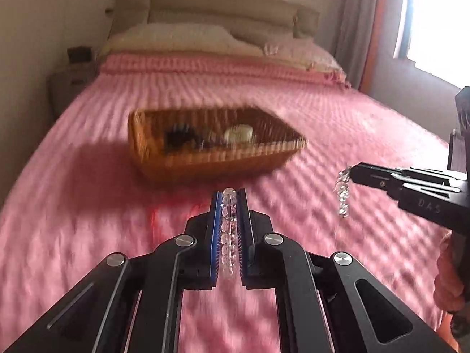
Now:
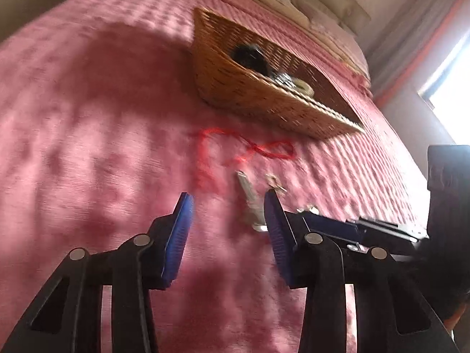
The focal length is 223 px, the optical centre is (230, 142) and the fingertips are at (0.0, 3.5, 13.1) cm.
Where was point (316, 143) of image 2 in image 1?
[268, 174]
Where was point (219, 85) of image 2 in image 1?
[154, 173]
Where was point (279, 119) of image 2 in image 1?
[218, 175]
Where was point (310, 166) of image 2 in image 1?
[260, 199]
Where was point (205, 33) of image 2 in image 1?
[138, 135]
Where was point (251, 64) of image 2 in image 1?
[185, 139]
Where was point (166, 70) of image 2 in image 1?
[125, 170]
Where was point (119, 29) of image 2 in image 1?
[87, 148]
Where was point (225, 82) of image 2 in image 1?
[156, 171]
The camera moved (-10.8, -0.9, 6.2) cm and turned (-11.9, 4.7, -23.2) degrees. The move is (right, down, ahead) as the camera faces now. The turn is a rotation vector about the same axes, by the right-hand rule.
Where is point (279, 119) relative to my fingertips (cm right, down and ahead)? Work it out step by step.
Same point in image 1: (218, 175)
Lens distortion: small
Corrected for the turn = (218, 175) rotated by (11.9, -4.7, 23.2) degrees = (197, 119)
Disparity in x = 197 - 279 = -82 px
Pixels from centre = 197 - 230 = -33 px
Depth = (focal length * move right - pixels from centre * move ahead) / disparity = (223 * (-10.8) - (-33) * 6.2) / (-82) = (-2408.4 - (-204.6)) / (-82) = -2203.8 / (-82) = 26.9 cm
Right of the camera = (x - centre x) * depth / focal length = (279 - 230) * 26.9 / 223 = 5.9 cm
Down from the camera = (y - centre y) * depth / focal length = (119 - 142) * 26.9 / 223 = -2.8 cm
Offset = (right, down, depth) - fingertips = (5.9, -2.8, 26.9) - (0.0, 3.5, 13.1) = (5.9, -6.3, 13.8) cm
Would closing now pinch that exact spot? no
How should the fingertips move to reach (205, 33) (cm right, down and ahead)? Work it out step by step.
Same point in image 1: (138, 135)
Lens distortion: too large to triangulate
Depth ~ 20.4 cm
Right of the camera ~ -2.5 cm
Down from the camera ~ -11.0 cm
Offset = (right, down, depth) - fingertips = (-2.5, -11.0, 20.4) - (0.0, 3.5, 13.1) = (-2.5, -14.5, 7.3) cm
Would closing now pinch that exact spot? no
